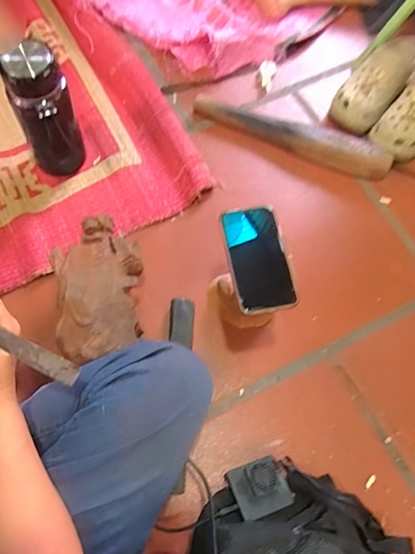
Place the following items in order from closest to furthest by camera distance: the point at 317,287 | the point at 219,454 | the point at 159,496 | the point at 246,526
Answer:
the point at 159,496, the point at 246,526, the point at 219,454, the point at 317,287

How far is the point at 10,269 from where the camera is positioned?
28.24 inches

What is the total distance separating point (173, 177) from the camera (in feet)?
2.677

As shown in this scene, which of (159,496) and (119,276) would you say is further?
(119,276)

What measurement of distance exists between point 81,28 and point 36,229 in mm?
486

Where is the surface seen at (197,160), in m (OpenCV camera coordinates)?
(-0.022, -0.216, 0.825)

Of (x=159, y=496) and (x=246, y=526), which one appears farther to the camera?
(x=246, y=526)

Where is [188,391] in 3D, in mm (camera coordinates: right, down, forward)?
(-20, 121, 421)

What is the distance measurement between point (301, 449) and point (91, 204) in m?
0.569

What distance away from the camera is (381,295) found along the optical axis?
29.23 inches

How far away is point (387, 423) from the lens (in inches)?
25.25

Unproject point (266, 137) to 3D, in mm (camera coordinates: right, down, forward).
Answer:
(109, -260, 842)

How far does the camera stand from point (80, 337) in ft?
1.935

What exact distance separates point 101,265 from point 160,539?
0.417 m

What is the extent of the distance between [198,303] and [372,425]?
337 millimetres

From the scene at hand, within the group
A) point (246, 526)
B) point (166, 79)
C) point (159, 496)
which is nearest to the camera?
point (159, 496)

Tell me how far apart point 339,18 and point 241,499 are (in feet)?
3.336

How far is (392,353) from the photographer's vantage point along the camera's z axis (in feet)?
2.264

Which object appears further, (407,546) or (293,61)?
(293,61)

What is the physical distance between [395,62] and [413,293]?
43.9 cm

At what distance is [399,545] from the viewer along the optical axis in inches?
21.12

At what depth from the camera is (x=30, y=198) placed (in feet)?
2.573

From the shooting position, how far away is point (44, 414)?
431 millimetres
